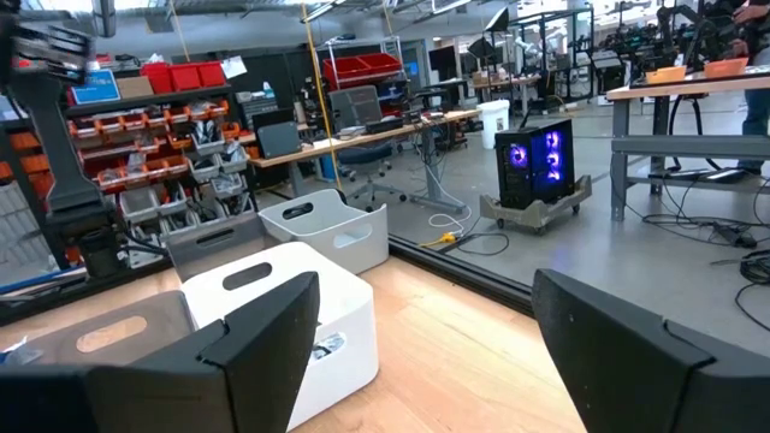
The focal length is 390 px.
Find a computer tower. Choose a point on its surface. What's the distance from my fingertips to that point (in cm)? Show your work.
Where the fingertips would meet: at (425, 283), depth: about 10.9 cm
Computer tower: at (535, 164), depth: about 247.5 cm
Ahead = object depth - fingertip depth = 247.5 - 10.9 = 236.6 cm
Right of the fingertips: about 93.9 cm
Down from the fingertips: about -36.0 cm
Total distance = sqrt(ahead^2 + right^2 + down^2) = sqrt(236.6^2 + 93.9^2 + (-36.0)^2) = 257.1 cm
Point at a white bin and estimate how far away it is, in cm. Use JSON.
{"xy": [343, 230], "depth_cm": 51.8}
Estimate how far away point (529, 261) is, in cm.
211.8
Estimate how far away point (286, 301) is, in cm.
8.3
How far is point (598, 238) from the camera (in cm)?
221.3
